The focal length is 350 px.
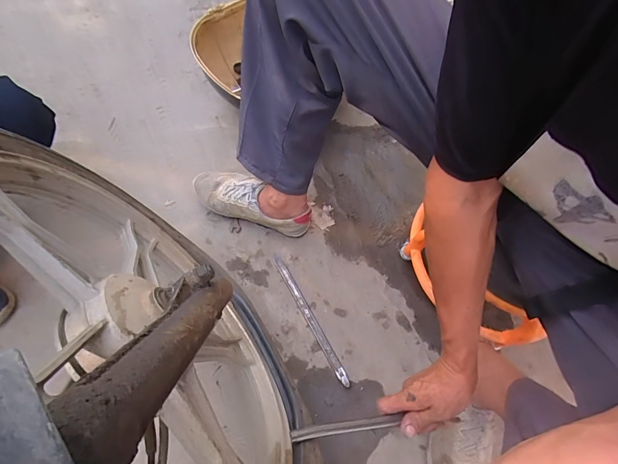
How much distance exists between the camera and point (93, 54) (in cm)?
93.7

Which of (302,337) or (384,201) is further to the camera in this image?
(384,201)

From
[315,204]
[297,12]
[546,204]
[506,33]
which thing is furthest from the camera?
[315,204]

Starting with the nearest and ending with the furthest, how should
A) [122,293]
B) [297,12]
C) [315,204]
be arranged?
[122,293] < [297,12] < [315,204]

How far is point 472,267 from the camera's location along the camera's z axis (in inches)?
16.12

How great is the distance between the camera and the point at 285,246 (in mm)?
778

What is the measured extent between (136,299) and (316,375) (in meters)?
0.415

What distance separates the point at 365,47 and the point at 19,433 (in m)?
0.465

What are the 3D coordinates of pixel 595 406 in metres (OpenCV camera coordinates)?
(0.310, 0.189, 0.384)

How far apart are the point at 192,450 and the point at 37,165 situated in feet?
1.135

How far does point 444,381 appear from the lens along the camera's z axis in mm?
469

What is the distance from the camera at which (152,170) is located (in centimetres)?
84.3

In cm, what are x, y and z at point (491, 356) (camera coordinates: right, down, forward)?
(31.3, 21.4, 60.8)

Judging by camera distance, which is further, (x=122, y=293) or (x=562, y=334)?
(x=562, y=334)

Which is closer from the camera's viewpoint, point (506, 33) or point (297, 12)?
point (506, 33)

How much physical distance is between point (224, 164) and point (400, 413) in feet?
2.142

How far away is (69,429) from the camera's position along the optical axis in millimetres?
139

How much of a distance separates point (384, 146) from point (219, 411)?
2.295 ft

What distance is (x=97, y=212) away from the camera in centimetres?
48.9

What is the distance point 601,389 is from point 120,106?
106.5cm

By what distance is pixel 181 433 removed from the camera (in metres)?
0.340

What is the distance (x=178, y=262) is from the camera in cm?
58.3

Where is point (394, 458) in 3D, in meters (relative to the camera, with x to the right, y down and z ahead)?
(0.148, 0.394, 0.616)
